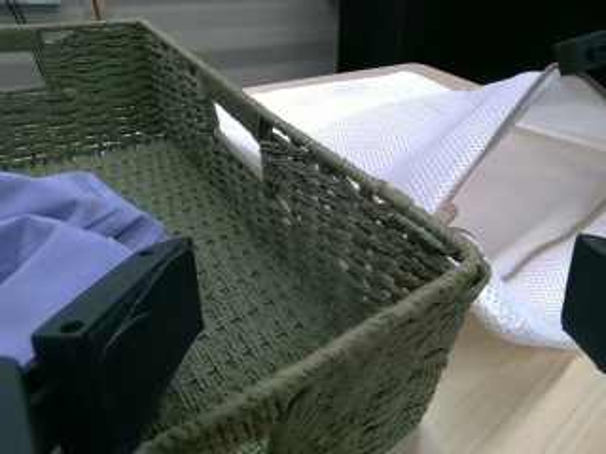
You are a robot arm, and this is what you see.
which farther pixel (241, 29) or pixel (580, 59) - pixel (241, 29)
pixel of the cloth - (25, 246)
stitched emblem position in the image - can't see any stitched emblem
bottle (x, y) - not visible
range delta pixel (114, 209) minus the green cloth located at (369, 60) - no green cloth in this image
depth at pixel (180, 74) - 33 cm
